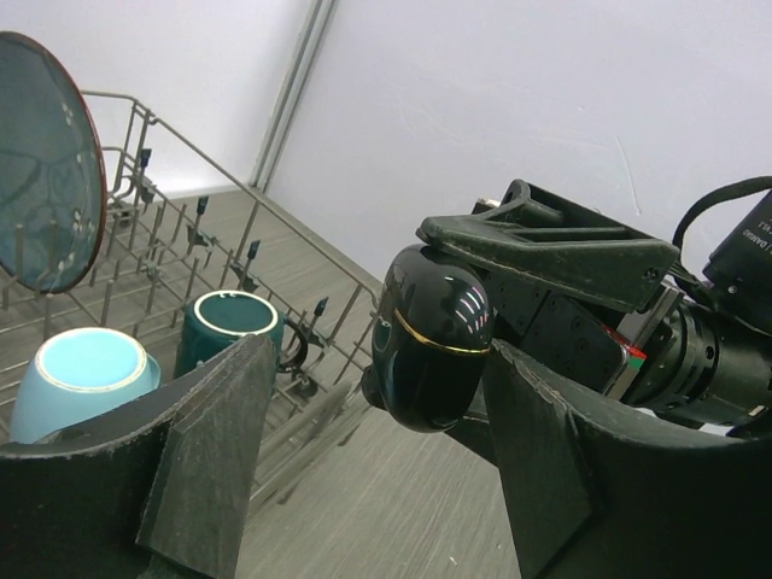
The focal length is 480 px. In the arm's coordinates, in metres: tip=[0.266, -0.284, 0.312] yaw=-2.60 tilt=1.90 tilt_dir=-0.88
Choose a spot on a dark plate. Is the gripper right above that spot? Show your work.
Dark plate: at (52, 165)
Spot straight below the gripper: (376, 350)
Gap right in the image ≈ -0.234 m
Gap up in the image ≈ 0.259 m
Image right, in the arm's axes = (cos(yaw), sin(yaw)) = (cos(-2.60), sin(-2.60)) = (-0.857, -0.516)
Image up, in the arm's axes = (-sin(yaw), cos(yaw)) = (0.516, -0.857)
Move = gap right · image right + gap up · image up = -0.234 · (-0.857, -0.516) + 0.259 · (0.516, -0.857) = (0.334, -0.101) m
Target = tip + move = (0.266, -0.284) + (0.334, -0.101) = (0.600, -0.385) m
Distance to move = √(0.334² + (-0.101)²) = 0.349 m
Lined up (within 0.02 m)? 0.349 ≥ 0.02, so no
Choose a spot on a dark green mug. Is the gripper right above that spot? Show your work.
Dark green mug: at (221, 316)
Spot straight below the gripper: (376, 350)
Gap right in the image ≈ -0.069 m
Gap up in the image ≈ 0.202 m
Image right, in the arm's axes = (cos(yaw), sin(yaw)) = (cos(-2.60), sin(-2.60)) = (-0.857, -0.516)
Image up, in the arm's axes = (-sin(yaw), cos(yaw)) = (0.516, -0.857)
Move = gap right · image right + gap up · image up = -0.069 · (-0.857, -0.516) + 0.202 · (0.516, -0.857) = (0.163, -0.138) m
Target = tip + move = (0.266, -0.284) + (0.163, -0.138) = (0.429, -0.422) m
Distance to move = √(0.163² + (-0.138)²) = 0.214 m
Lined up (within 0.02 m)? 0.214 ≥ 0.02, so no
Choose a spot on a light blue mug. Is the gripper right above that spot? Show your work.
Light blue mug: at (89, 370)
Spot straight below the gripper: (376, 350)
Gap right in the image ≈ -0.116 m
Gap up in the image ≈ 0.092 m (measured parallel to the ground, though from here the point appears below the landing spot)
Image right, in the arm's axes = (cos(yaw), sin(yaw)) = (cos(-2.60), sin(-2.60)) = (-0.857, -0.516)
Image up, in the arm's axes = (-sin(yaw), cos(yaw)) = (0.516, -0.857)
Move = gap right · image right + gap up · image up = -0.116 · (-0.857, -0.516) + 0.092 · (0.516, -0.857) = (0.147, -0.019) m
Target = tip + move = (0.266, -0.284) + (0.147, -0.019) = (0.413, -0.303) m
Distance to move = √(0.147² + (-0.019)²) = 0.148 m
Lined up (within 0.02 m)? 0.148 ≥ 0.02, so no
